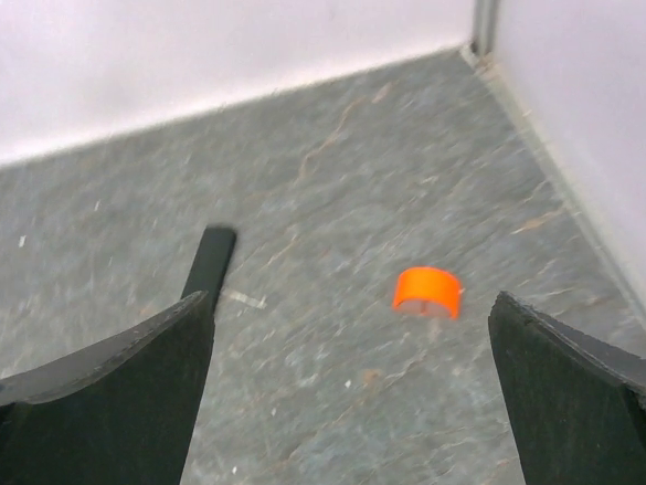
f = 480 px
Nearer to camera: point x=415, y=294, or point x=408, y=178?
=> Point x=415, y=294.
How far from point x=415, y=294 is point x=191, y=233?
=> Roughly 28 centimeters.
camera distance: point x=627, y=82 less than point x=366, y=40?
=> Yes.
